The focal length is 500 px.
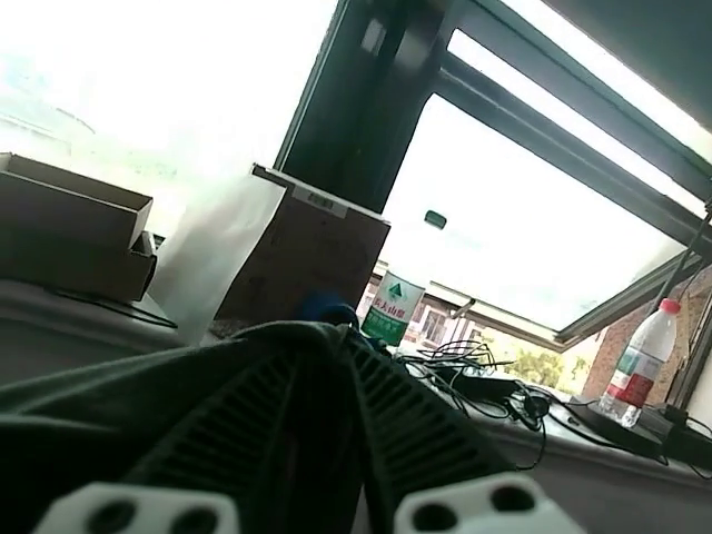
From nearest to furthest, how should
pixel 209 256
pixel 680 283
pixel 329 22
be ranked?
pixel 209 256
pixel 329 22
pixel 680 283

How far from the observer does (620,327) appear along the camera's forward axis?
136.1 cm

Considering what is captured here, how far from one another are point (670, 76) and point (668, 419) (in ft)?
2.288

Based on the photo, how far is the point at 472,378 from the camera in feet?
2.992

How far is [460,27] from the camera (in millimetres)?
804

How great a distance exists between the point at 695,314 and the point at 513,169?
2.173 ft

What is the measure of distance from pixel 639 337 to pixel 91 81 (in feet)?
3.620

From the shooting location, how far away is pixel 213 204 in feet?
2.235

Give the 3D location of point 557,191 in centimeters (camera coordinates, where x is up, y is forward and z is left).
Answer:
(14.6, 109.4, -44.7)

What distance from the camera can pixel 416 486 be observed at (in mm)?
82

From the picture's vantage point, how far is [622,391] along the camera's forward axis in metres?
1.006

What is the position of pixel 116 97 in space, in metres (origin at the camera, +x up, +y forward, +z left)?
(0.257, 0.803, 0.371)

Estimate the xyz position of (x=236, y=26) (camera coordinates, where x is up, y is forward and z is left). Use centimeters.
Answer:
(36.7, 79.6, 17.9)

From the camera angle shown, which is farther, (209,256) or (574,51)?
(574,51)

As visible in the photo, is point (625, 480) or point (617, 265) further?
point (617, 265)

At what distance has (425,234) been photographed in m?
0.978

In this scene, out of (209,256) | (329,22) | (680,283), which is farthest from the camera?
(680,283)

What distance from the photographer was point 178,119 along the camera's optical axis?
83.2 cm

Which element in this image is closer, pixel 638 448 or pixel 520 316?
pixel 638 448

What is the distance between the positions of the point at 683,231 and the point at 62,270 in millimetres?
1199

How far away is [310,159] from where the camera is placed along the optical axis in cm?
80.2

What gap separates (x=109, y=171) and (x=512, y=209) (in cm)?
79.6

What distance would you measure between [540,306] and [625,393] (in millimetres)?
340
